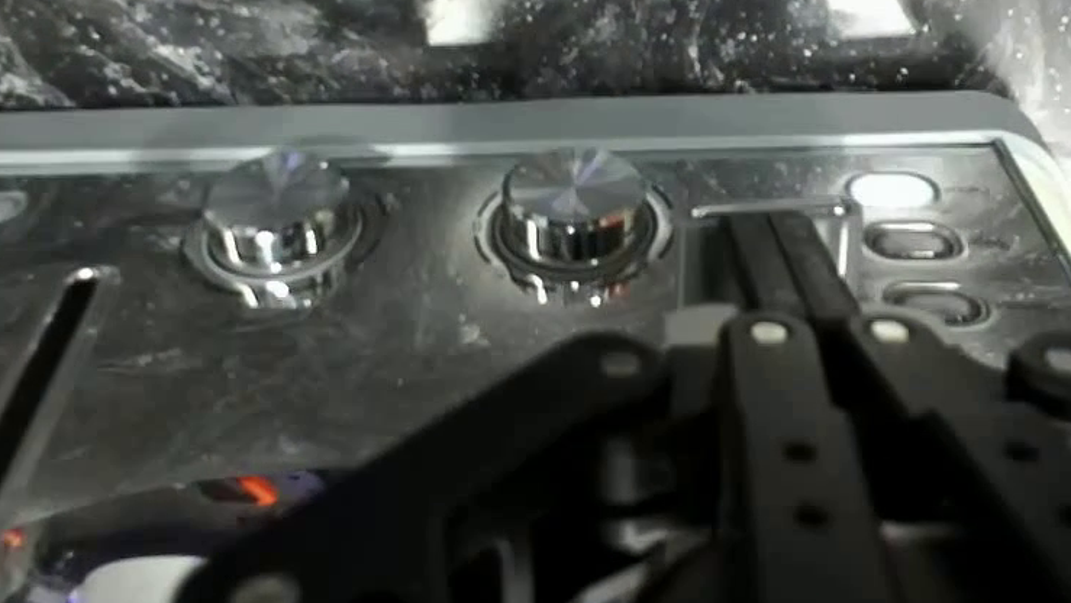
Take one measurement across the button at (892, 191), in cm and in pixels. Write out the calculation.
Real size ~ 1.7 cm
Edges: (848, 191), (938, 191)
Apparent size = 938 - 848 = 90 px
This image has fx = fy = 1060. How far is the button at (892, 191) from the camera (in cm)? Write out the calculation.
Distance from the camera = focal length * real size / apparent size = 1060 * 1.7 / 90 = 20.0 cm
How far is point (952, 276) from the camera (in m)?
0.19
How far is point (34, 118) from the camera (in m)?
0.24
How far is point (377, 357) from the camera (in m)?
0.18
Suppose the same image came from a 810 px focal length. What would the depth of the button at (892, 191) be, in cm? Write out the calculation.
Distance from the camera = focal length * real size / apparent size = 810 * 1.7 / 90 = 15.3 cm
